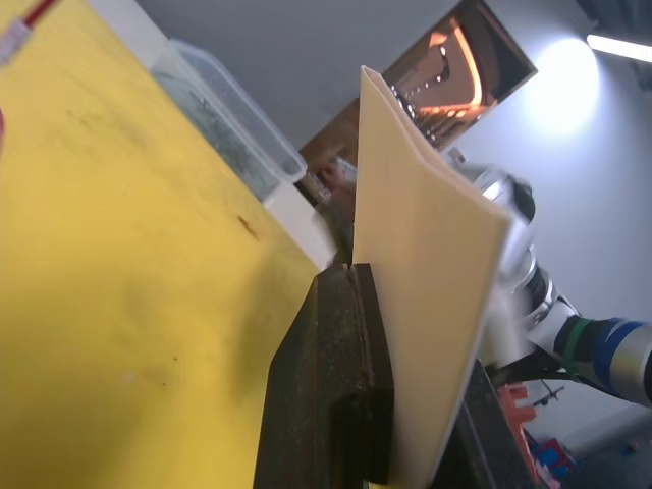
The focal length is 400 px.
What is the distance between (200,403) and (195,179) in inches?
8.56

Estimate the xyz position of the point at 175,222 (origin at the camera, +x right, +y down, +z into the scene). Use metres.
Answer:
(-0.110, -0.016, 0.290)

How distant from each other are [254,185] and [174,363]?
286mm

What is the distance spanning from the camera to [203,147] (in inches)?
16.83

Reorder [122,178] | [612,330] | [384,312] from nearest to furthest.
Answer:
[384,312]
[122,178]
[612,330]

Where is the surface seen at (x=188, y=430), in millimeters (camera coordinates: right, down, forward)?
(-65, 86, 187)

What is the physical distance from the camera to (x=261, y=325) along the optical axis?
293 millimetres

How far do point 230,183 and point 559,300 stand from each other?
345mm

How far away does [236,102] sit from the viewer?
0.560 metres

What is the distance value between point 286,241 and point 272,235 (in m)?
0.026

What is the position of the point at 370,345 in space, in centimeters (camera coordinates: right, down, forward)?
(0.7, 1.6, 6.3)

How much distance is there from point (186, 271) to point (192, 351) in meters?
0.062

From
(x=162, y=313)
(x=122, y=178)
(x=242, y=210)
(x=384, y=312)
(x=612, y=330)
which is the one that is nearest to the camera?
(x=384, y=312)

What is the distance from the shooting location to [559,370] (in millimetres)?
362

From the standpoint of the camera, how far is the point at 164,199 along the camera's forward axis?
29.7 cm

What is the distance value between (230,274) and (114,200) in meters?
0.095

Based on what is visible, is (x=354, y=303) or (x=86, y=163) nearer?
(x=354, y=303)

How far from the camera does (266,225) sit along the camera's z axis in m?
0.428

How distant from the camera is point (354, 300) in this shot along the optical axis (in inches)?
2.79

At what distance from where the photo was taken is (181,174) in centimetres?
34.6

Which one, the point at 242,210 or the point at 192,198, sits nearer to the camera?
the point at 192,198

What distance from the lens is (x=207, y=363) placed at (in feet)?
0.738

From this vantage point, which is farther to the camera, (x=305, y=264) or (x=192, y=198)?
(x=305, y=264)
